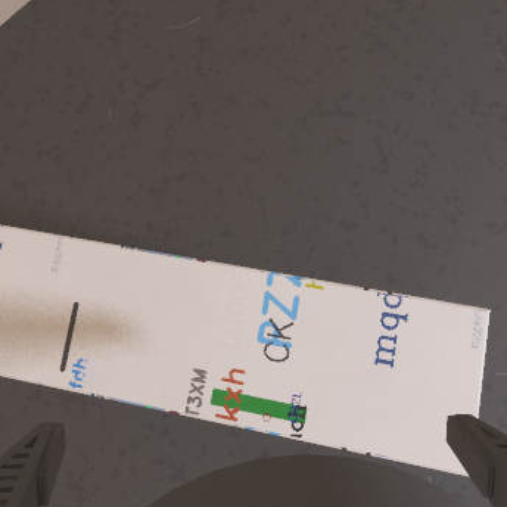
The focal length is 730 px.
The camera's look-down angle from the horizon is 82°.
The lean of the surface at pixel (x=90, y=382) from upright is 90°.
